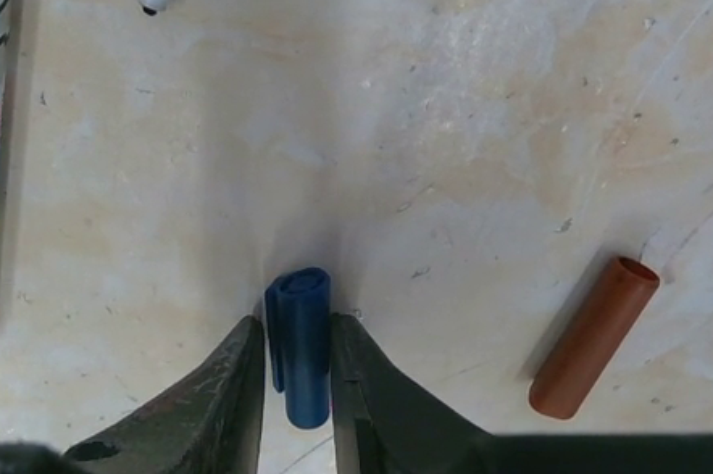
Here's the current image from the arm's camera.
Measured from the fingertips, the blue pen cap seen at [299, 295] is 1.5 centimetres away.
